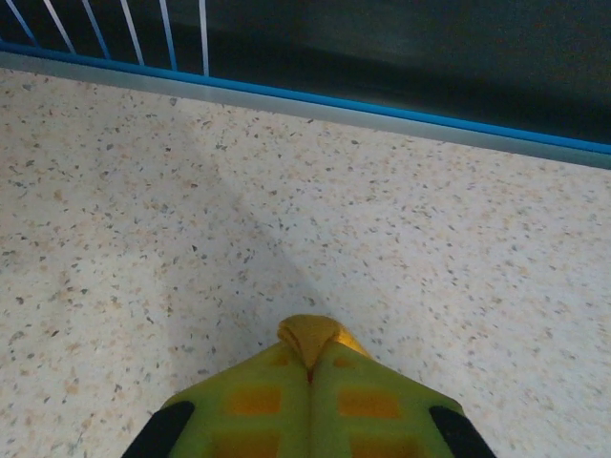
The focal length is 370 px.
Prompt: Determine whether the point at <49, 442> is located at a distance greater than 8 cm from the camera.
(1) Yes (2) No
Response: (1) Yes

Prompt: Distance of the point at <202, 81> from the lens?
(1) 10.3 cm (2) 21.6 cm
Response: (2) 21.6 cm

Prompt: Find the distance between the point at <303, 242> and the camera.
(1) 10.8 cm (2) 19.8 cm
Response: (2) 19.8 cm

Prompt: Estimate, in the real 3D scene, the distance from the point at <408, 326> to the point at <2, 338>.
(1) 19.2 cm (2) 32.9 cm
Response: (1) 19.2 cm

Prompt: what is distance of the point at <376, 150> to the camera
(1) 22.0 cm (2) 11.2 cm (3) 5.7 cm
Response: (1) 22.0 cm

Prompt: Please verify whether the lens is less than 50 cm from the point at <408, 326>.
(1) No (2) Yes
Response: (2) Yes

